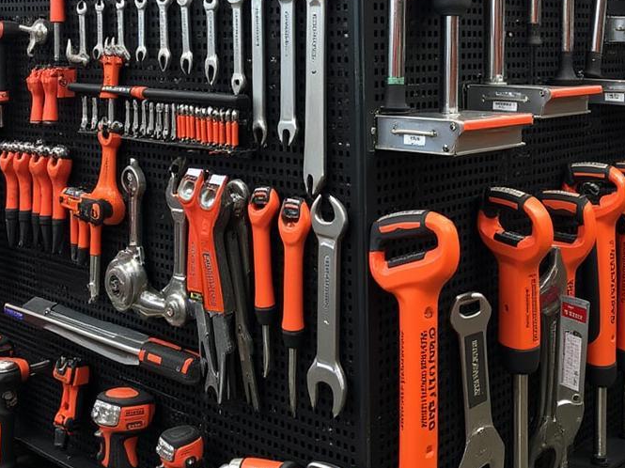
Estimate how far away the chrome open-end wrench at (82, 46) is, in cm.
268.4
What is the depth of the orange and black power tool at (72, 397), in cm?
279.9
